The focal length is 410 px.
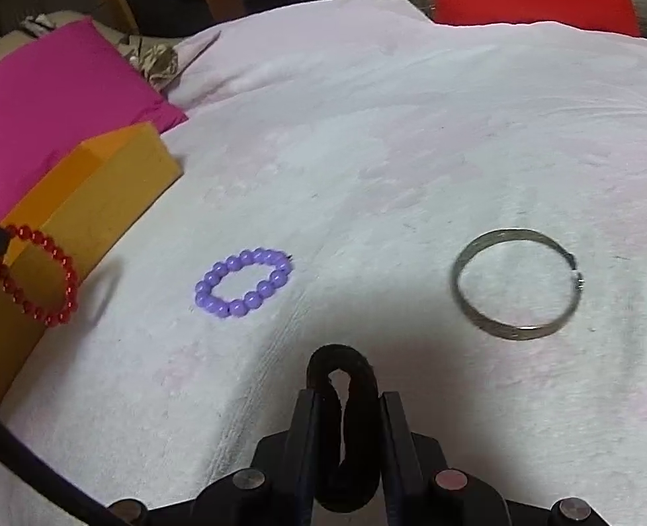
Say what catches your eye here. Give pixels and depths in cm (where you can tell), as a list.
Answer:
- purple bead bracelet [243,283]
- orange box [99,200]: 30.7 cm
- silver bangle [517,292]
- black hair tie [345,425]

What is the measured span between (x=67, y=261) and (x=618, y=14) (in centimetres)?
87.4

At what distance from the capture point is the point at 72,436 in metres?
0.197

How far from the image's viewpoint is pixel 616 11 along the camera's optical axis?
0.491m

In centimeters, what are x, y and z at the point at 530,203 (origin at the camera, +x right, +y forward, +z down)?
(11.7, 20.9, -3.6)

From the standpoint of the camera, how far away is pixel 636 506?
0.090m

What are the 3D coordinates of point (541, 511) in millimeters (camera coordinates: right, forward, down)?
(44, 62, 49)

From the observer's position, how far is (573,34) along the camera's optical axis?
1.371ft

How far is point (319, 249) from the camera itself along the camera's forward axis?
0.776ft

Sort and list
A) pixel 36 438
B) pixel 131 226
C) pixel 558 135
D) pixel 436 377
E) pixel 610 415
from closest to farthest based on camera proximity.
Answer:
pixel 610 415 → pixel 436 377 → pixel 36 438 → pixel 558 135 → pixel 131 226

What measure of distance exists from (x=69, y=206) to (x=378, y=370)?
10.81 inches

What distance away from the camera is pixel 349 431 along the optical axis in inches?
4.02

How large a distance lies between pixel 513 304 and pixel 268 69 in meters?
0.547

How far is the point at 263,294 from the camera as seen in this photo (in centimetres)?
22.2

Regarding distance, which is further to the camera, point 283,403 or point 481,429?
point 283,403

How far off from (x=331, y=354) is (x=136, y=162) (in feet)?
0.962

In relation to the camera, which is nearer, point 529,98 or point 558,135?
point 558,135

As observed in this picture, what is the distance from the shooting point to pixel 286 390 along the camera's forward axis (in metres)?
0.174
